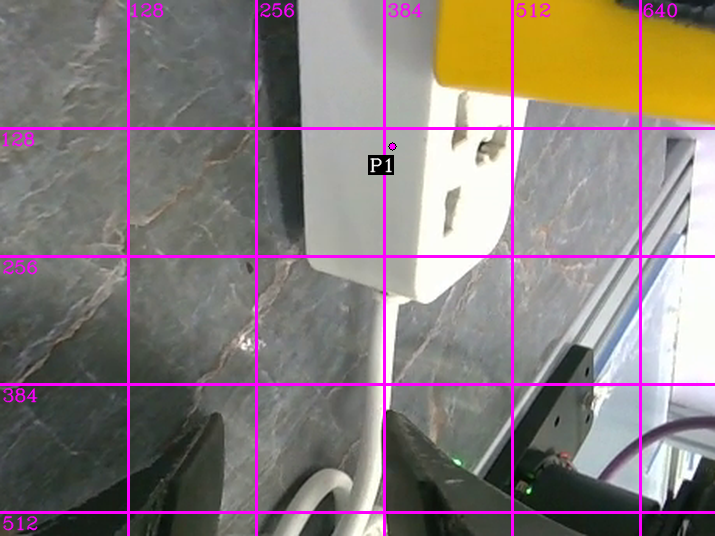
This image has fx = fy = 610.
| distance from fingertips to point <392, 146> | 6.8 cm |
